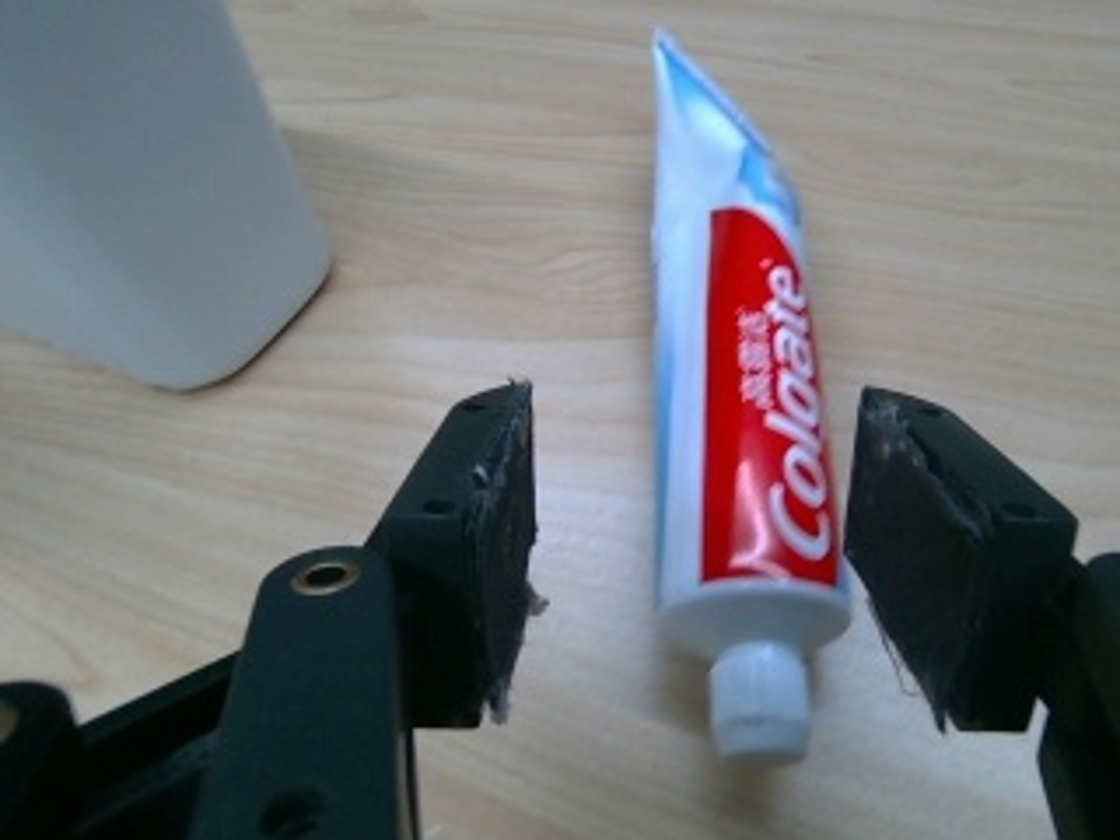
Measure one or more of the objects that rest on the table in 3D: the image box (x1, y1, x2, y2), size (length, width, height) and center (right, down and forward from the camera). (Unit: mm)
- Colgate toothpaste tube: [651, 32, 850, 763], [190, 35, 42], [41, -17, 184] mm

